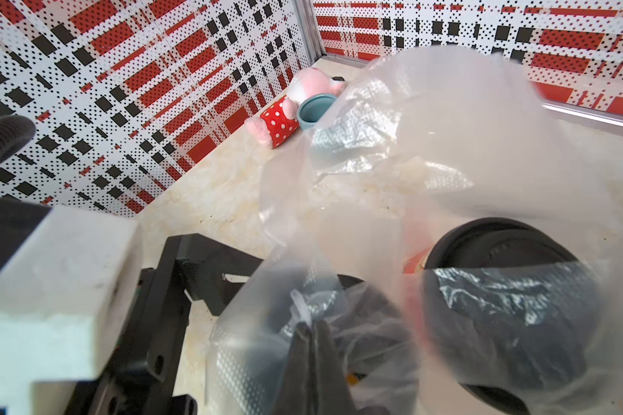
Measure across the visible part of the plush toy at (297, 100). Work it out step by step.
Physical span: about 17.3 cm
Edge pixels: (255, 137), (327, 75)
Apparent span = sqrt((327 - 255)^2 + (137 - 75)^2) = 95 px
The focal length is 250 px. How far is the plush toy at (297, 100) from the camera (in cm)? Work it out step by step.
Distance from the camera = focal length * physical span / apparent span = 250 * 17.3 / 95 = 45.5 cm
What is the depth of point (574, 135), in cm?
35.0
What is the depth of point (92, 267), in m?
0.06
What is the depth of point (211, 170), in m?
0.54
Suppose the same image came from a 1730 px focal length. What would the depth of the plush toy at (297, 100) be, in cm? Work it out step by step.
Distance from the camera = focal length * physical span / apparent span = 1730 * 17.3 / 95 = 315.0 cm
